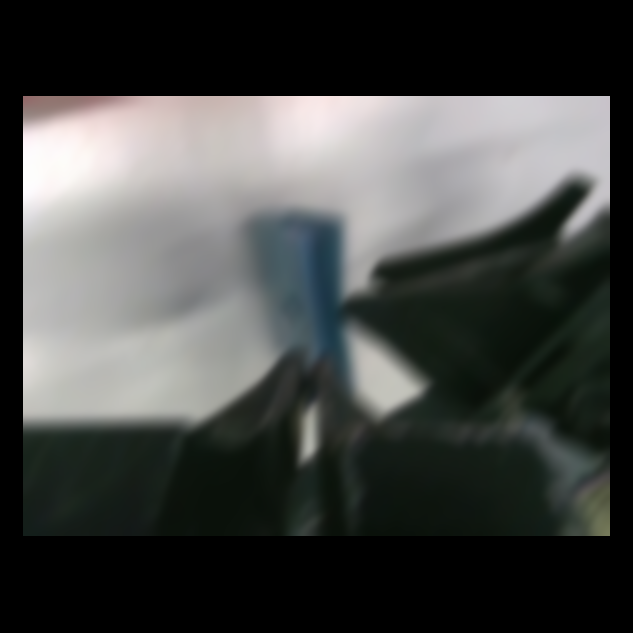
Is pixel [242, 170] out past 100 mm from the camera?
Yes.
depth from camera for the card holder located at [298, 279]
Around 178 mm.
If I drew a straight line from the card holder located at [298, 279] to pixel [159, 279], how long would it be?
Around 89 mm.
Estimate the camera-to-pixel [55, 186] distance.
Around 173 mm.
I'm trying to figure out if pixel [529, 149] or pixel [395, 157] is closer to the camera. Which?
Pixel [395, 157].
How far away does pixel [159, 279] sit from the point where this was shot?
Around 208 mm.
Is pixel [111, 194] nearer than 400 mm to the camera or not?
Yes.
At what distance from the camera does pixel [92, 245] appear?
Around 187 mm.
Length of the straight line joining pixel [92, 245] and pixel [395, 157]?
Around 210 mm.
